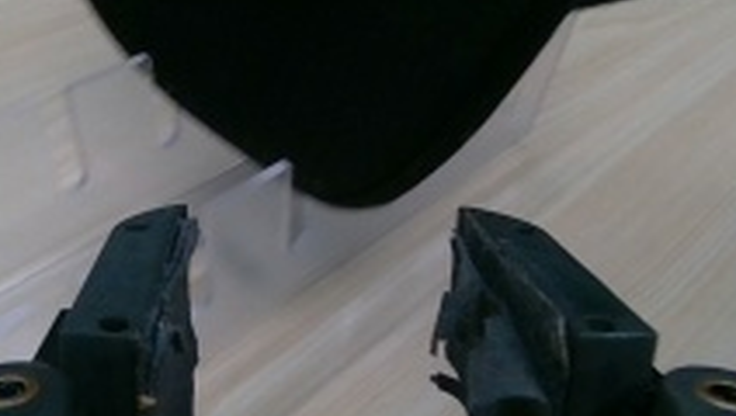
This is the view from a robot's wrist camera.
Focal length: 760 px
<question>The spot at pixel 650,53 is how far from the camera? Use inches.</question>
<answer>roughly 16.7in</answer>
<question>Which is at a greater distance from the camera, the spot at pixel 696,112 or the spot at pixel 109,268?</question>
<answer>the spot at pixel 696,112</answer>
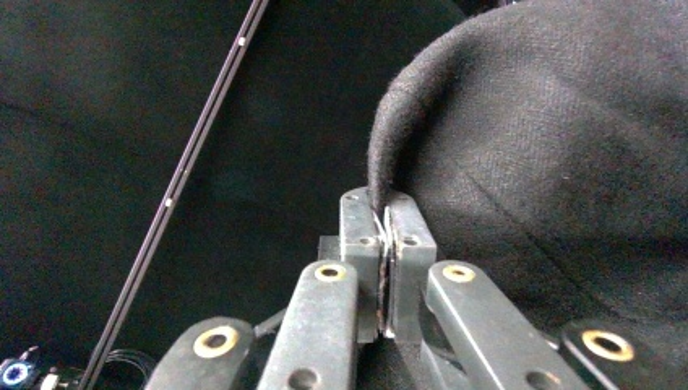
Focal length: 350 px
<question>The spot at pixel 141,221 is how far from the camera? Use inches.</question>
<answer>roughly 42.5in</answer>
